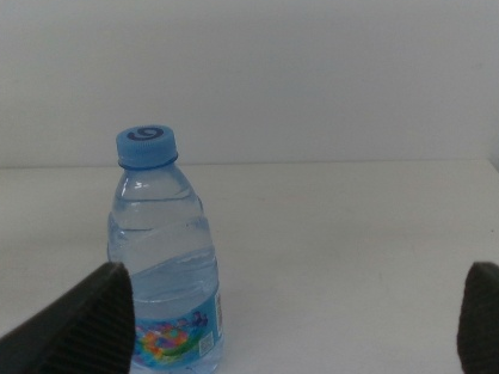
Robot self-check: advance 0.09 meters in gripper direction; still short of the bottle near (158, 241)? Write 1 for yes and 0 for no.
Answer: 1
